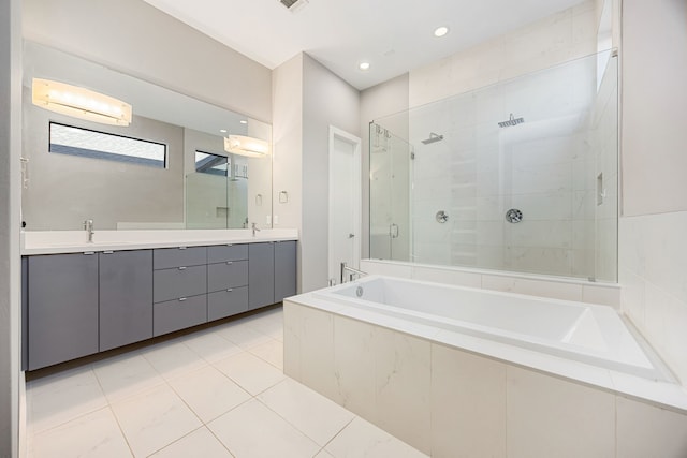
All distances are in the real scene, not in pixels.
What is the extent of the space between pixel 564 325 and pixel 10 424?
7.08 ft

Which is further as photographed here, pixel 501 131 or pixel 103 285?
pixel 501 131

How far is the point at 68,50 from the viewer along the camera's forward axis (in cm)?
180

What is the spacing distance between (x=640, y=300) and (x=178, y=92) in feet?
11.3

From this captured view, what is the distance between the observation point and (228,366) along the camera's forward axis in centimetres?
169

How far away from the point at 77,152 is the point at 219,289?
1408 millimetres

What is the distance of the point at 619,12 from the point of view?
1.48 metres

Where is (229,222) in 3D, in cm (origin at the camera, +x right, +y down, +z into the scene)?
(-124, -7, 276)

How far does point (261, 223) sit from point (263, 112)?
134 cm

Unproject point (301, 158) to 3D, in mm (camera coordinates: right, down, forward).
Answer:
(-472, -788, 2832)

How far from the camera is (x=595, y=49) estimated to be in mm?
2137

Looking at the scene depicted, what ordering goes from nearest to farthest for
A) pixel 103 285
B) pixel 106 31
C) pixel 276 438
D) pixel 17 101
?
1. pixel 17 101
2. pixel 276 438
3. pixel 103 285
4. pixel 106 31

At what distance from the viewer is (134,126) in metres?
2.10

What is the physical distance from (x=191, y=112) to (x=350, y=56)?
180cm

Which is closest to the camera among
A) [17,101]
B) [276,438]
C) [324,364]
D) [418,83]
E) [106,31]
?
[17,101]

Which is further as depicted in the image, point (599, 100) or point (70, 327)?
point (599, 100)

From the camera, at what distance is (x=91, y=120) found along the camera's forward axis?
73.9 inches

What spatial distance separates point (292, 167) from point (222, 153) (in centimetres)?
74

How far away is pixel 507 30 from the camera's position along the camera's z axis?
2482mm

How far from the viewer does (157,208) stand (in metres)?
2.20

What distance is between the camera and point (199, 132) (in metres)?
2.49

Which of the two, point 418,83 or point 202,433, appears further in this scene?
point 418,83

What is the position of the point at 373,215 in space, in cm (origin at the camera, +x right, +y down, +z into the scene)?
(35, -17, 304)
